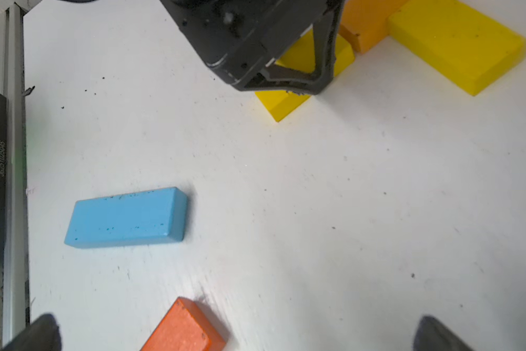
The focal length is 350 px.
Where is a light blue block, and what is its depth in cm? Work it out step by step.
Pixel: (143, 217)
Opposite edges: (124, 194), (128, 245)
Size in the image = sqrt((128 - 124)^2 + (245 - 194)^2) = 51 px
True size ≈ 3.1 cm
Distance = focal length * true size / size in the image = 350 * 3.1 / 51 = 21.3 cm
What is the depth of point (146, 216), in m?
0.215
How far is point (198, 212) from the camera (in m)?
0.217
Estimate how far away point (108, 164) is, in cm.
27.5
